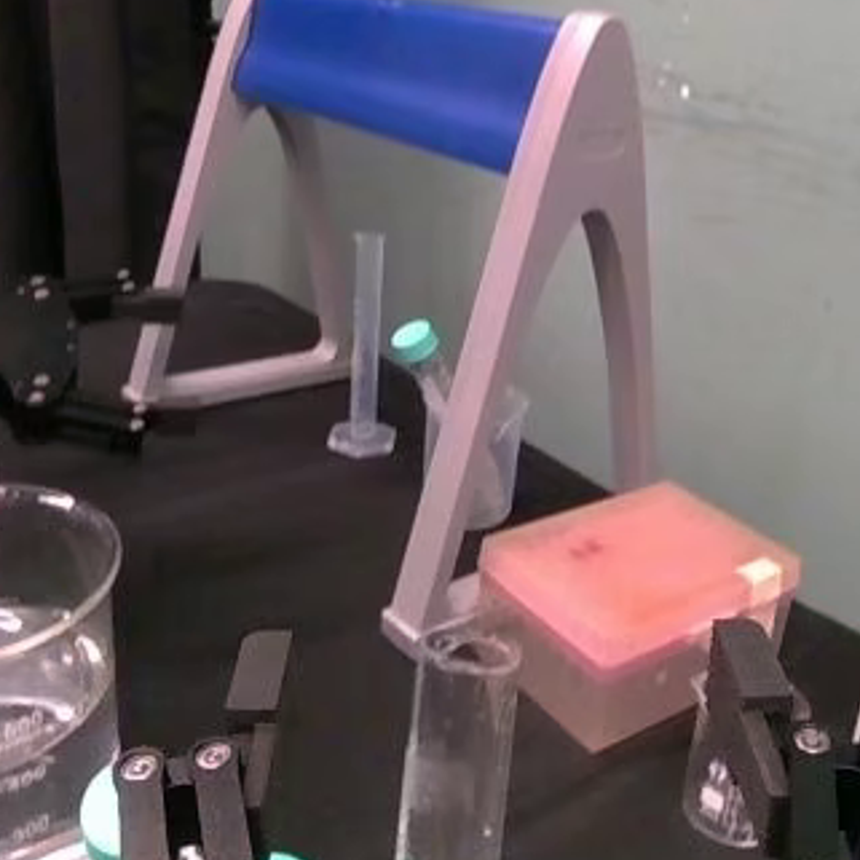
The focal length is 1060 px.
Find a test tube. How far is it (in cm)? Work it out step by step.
Position in the image: (454, 759)
Edges: (404, 751), (511, 762)
Size in the image = sqrt((511 - 404)^2 + (762 - 751)^2) = 108 px
True size: about 1.9 cm
Depth = focal length * true size / size in the image = 1060 * 1.9 / 108 = 18.6 cm
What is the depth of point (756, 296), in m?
0.84
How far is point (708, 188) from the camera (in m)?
0.86
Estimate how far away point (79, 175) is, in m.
0.98
